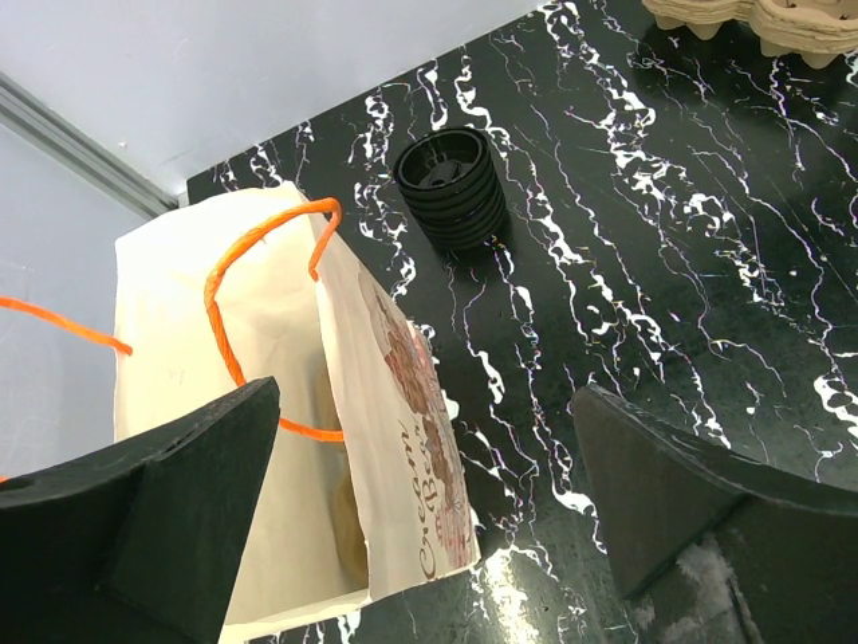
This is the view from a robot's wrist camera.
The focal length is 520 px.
[INFO] remaining stroke from the gripper tips to the paper bag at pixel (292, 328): 0.198 m
[INFO] lateral correction for the paper bag: left
